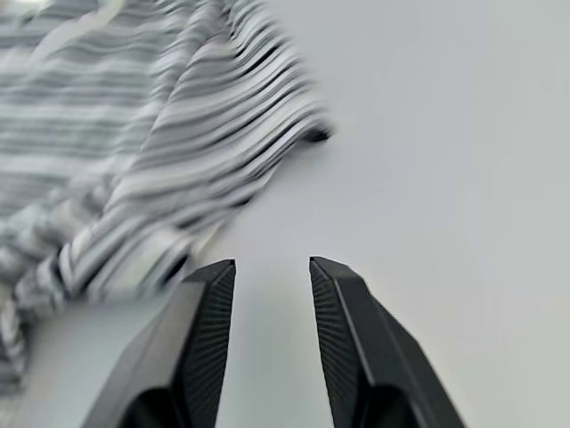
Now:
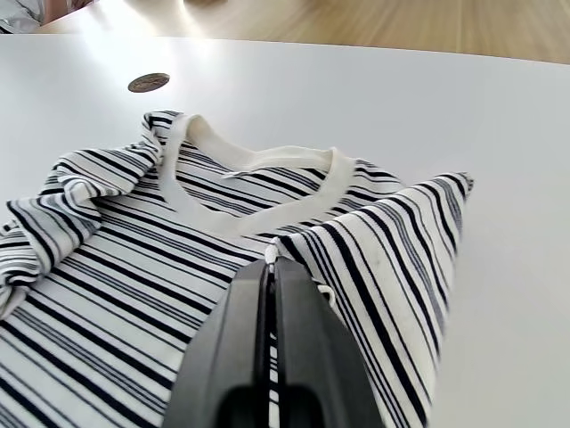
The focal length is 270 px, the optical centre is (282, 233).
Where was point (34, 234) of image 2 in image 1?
out of view
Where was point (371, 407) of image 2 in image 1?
on the gripper
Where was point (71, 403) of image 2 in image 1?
out of view
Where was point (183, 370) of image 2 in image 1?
on the gripper
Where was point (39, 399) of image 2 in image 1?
out of view
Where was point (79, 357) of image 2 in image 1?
out of view
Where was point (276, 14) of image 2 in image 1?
out of view
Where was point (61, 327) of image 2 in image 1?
out of view
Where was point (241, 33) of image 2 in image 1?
out of view
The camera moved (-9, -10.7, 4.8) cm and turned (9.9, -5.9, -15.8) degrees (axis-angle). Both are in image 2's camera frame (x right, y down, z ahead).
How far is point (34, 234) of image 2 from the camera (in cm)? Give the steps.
In image 1: out of view, so can't triangulate
Estimated depth ≈ 16.8 cm
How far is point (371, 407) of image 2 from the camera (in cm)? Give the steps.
In image 1: it moves with the camera, so can't triangulate
Estimated depth ≈ 5.2 cm
